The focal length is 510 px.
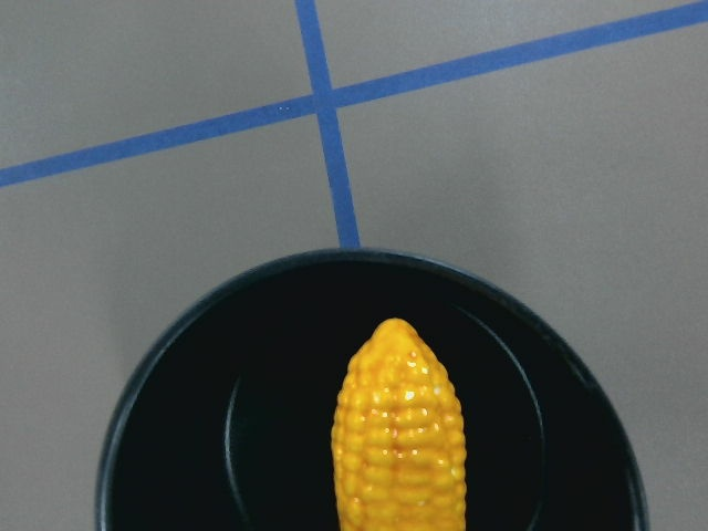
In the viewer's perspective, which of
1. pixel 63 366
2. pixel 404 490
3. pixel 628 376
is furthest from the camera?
pixel 63 366

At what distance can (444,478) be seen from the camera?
0.147m

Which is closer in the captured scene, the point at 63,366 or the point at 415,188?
the point at 415,188

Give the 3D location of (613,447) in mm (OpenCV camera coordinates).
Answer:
(79, 56, 154)

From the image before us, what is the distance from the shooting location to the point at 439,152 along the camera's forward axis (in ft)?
0.807

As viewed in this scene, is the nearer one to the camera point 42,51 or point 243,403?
point 243,403

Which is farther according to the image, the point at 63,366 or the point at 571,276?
the point at 63,366

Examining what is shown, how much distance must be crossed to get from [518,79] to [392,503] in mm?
196

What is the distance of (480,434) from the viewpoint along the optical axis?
0.760ft

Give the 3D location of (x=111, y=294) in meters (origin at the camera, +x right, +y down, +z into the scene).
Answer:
(-0.127, 0.016, 0.267)

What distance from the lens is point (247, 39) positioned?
0.263m

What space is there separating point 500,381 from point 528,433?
2.6cm

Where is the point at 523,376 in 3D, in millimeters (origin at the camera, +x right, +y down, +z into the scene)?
(76, 51, 228)

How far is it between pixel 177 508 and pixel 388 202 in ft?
0.532

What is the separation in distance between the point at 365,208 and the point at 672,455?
0.582 feet

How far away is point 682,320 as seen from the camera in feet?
0.745

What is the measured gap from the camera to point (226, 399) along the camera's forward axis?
0.797ft

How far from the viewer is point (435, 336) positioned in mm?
234

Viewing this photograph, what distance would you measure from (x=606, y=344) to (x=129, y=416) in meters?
0.200

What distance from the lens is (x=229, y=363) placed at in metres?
0.238

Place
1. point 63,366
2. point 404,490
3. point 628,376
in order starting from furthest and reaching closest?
point 63,366, point 628,376, point 404,490

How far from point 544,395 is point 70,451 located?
0.239 meters

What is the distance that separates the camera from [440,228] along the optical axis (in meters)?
0.244
